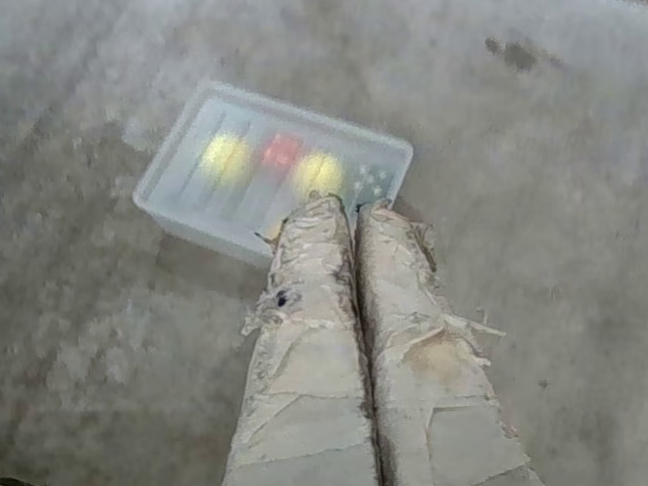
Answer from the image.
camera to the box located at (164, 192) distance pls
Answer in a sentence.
The estimated depth of the box located at (164, 192) from the camera is 72.2 cm.
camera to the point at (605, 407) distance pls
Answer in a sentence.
The estimated depth of the point at (605, 407) from the camera is 66.2 cm.
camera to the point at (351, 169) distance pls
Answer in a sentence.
The estimated depth of the point at (351, 169) from the camera is 72.7 cm.
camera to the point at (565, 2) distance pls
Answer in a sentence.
The estimated depth of the point at (565, 2) from the camera is 90.5 cm.
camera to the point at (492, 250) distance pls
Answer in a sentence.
The estimated depth of the point at (492, 250) from the camera is 73.9 cm.
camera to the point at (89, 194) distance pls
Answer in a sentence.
The estimated depth of the point at (89, 194) from the camera is 77.3 cm.
